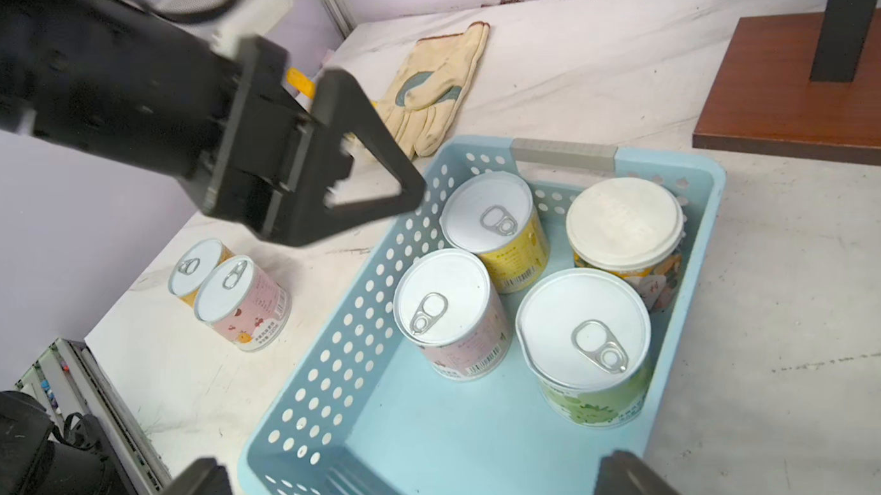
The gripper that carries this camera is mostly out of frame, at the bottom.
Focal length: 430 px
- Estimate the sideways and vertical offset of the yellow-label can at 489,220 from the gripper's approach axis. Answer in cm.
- Right 6.1 cm / down 5.4 cm.
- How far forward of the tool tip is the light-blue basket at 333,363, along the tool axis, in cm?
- 18.7 cm.
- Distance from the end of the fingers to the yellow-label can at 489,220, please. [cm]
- 25.7 cm.
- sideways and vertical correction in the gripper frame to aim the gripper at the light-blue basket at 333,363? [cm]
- Left 5.9 cm / down 14.0 cm.
